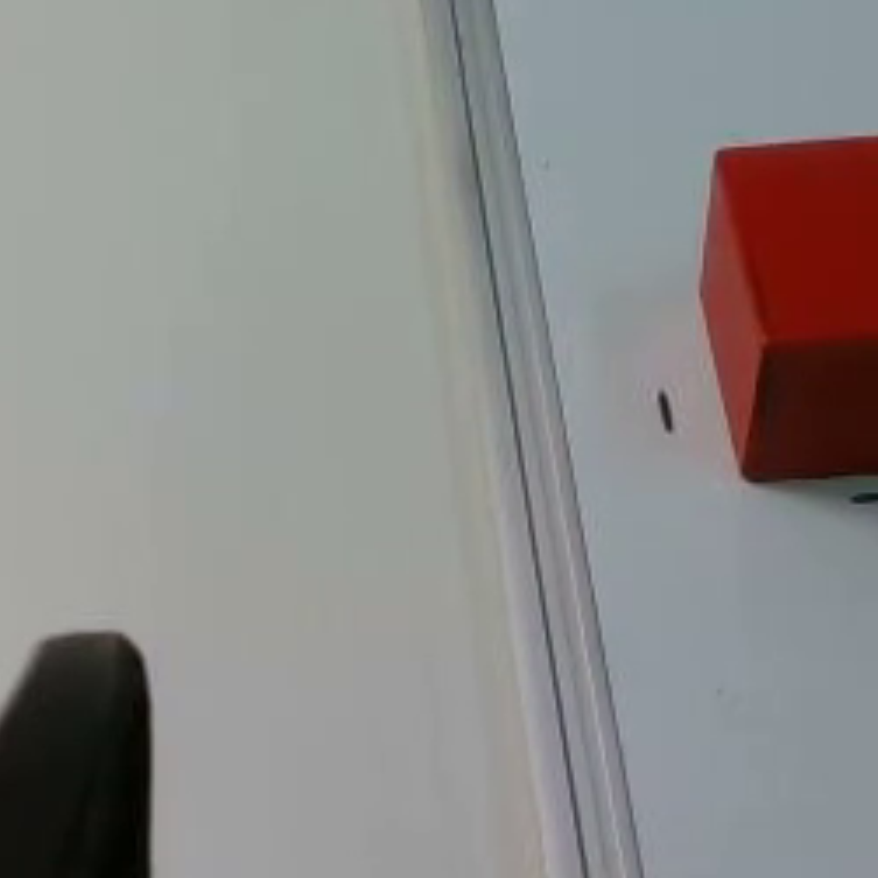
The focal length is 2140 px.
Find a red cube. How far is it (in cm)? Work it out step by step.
Position in the image: (858, 295)
Edge pixels: (850, 142), (876, 470)
Apparent span = sqrt((876 - 850)**2 + (470 - 142)**2) = 329 px
Actual span ~ 6.7 cm
Distance = focal length * actual span / apparent span = 2140 * 6.7 / 329 = 43.6 cm
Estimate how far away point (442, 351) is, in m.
0.48
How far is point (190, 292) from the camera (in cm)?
49.5
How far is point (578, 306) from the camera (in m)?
0.48
